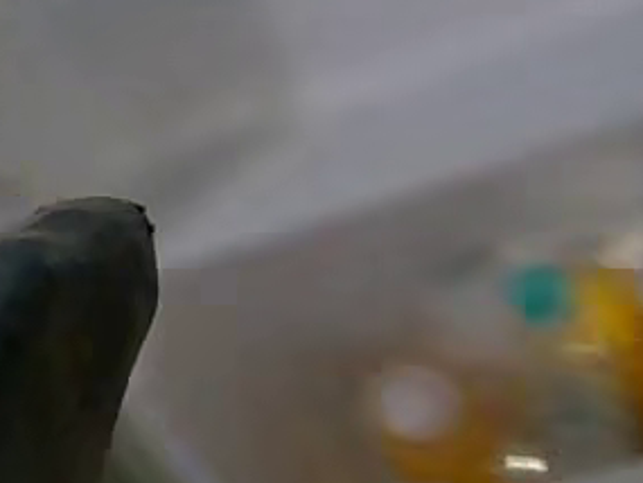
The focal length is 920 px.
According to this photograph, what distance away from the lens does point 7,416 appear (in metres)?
0.069

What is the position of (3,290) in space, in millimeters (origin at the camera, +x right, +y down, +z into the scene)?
(-24, 4, 72)

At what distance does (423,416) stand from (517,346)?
0.062 meters

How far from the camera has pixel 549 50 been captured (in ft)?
1.207

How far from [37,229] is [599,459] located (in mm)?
449

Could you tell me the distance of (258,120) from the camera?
1.284 ft

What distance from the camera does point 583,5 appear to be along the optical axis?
366 mm

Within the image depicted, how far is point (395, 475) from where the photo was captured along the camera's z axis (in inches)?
19.76

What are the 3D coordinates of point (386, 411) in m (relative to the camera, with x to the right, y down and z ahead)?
(0.035, 0.090, 0.493)

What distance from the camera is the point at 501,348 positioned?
47.6cm

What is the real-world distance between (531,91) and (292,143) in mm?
101

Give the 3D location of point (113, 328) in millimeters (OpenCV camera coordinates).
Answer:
(-20, 8, 91)

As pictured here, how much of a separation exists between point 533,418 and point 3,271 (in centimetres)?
45.0

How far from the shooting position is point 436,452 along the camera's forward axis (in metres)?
0.488

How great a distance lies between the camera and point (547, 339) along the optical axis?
0.469 metres

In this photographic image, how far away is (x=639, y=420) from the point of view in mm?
480
